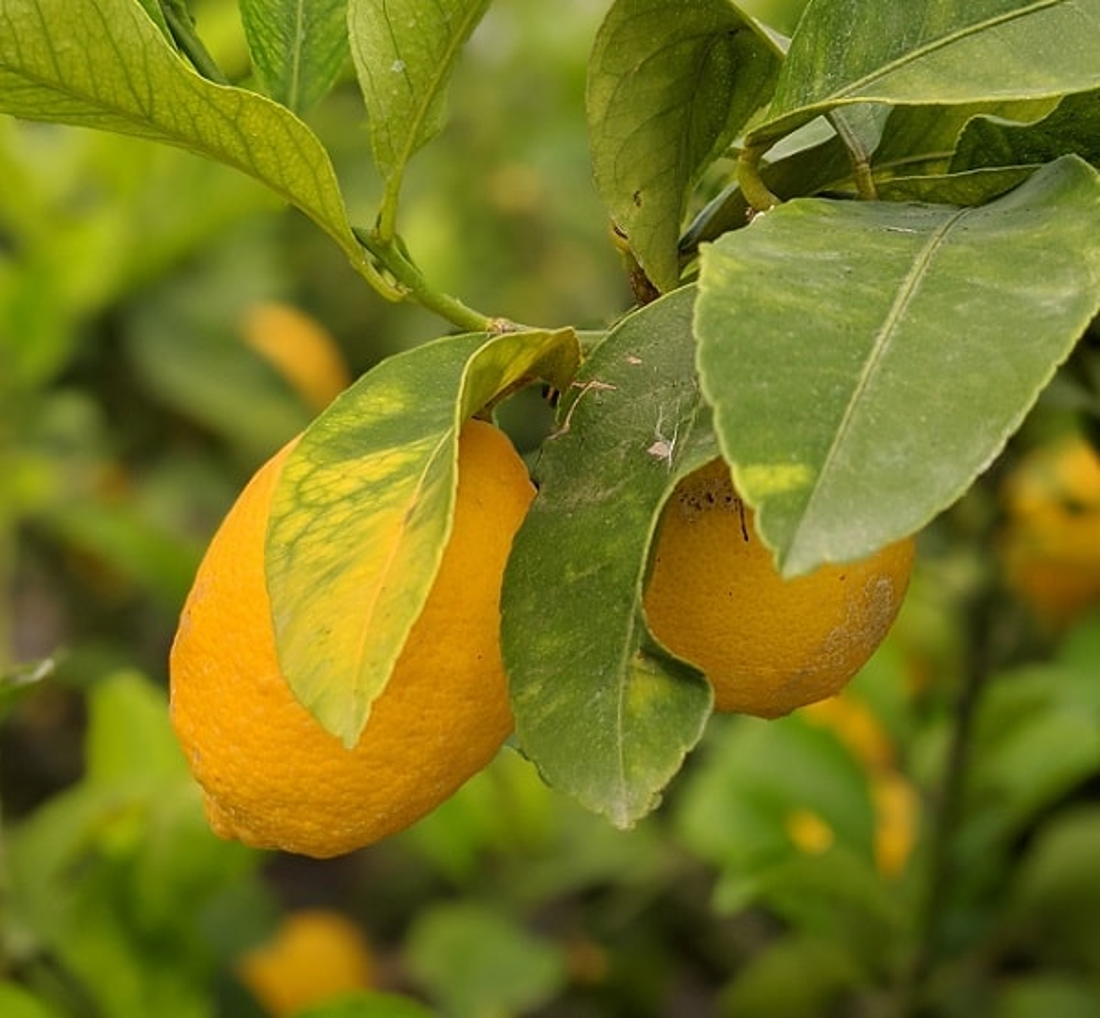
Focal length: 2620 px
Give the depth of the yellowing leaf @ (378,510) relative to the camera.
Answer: about 44.6 cm
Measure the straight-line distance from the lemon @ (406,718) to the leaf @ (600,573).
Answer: about 4.7 cm
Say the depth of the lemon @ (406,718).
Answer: about 47.3 cm
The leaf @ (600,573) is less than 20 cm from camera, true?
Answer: no
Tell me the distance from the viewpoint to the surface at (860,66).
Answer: about 47.3 cm
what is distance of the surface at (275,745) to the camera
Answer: about 47.9 cm
